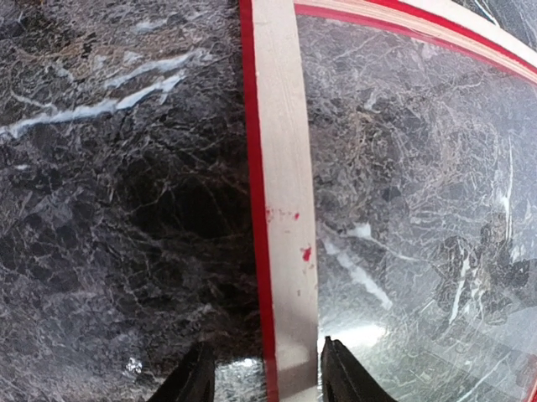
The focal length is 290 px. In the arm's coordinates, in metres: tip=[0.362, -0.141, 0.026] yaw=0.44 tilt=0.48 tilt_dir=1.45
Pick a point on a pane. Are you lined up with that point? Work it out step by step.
Pane: at (424, 154)
Spot straight below the gripper: (268, 354)
Error right in the picture ≈ 0.081 m
Error up in the picture ≈ 0.074 m
Picture right, in the arm's axes = (cos(yaw), sin(yaw)) = (cos(0.44), sin(0.44)) = (0.905, 0.426)
Picture up, in the arm's axes = (-sin(yaw), cos(yaw)) = (-0.426, 0.905)
Move = error right × picture right + error up × picture up = 0.081 × (0.905, 0.426) + 0.074 × (-0.426, 0.905) = (0.042, 0.101) m
Goal = tip + move = (0.362, -0.141) + (0.042, 0.101) = (0.404, -0.040) m
Distance to move = √(0.042² + 0.101²) = 0.109 m
Lined up (within 0.02 m)? 0.109 ≥ 0.02, so no
